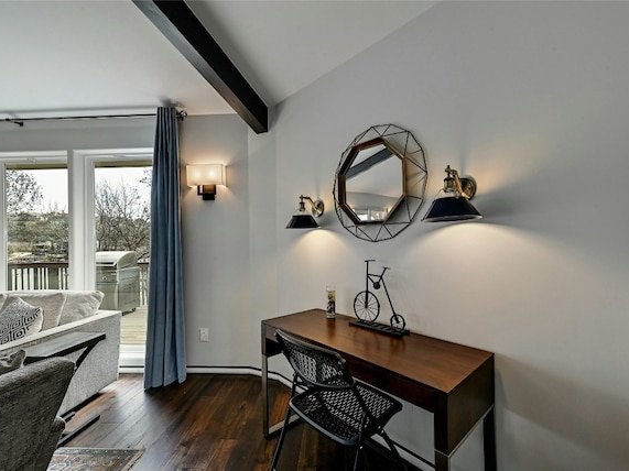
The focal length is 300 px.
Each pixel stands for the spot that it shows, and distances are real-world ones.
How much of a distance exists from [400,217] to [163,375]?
2.41 m

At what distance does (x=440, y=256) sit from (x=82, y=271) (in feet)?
10.7

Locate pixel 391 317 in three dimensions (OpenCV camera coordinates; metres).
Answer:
(0.46, 0.48, 1.75)

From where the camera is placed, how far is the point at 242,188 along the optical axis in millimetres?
2811

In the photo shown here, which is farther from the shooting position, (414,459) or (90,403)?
(90,403)

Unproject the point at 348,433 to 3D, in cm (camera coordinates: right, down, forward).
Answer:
(14, 83, 124)

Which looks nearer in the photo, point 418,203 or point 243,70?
point 418,203

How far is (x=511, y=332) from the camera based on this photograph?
1.29 m

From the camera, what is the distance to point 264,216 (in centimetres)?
271

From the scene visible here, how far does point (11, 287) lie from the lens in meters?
3.06

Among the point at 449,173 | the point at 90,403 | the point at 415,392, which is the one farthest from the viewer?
the point at 90,403

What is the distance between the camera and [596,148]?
1.07 m

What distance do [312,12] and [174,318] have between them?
8.36 feet

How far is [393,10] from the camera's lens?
1.60 m

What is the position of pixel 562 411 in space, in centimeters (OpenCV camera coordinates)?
(98, 69, 115)

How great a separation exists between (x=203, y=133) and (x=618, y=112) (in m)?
2.87

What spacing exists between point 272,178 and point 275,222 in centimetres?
40

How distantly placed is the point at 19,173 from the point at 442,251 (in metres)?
4.09

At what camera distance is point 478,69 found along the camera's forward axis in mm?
1398

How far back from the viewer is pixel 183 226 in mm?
2852

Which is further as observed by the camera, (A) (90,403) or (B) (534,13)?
(A) (90,403)

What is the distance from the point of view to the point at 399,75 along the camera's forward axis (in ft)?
5.65

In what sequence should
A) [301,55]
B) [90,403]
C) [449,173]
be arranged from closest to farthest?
1. [449,173]
2. [301,55]
3. [90,403]
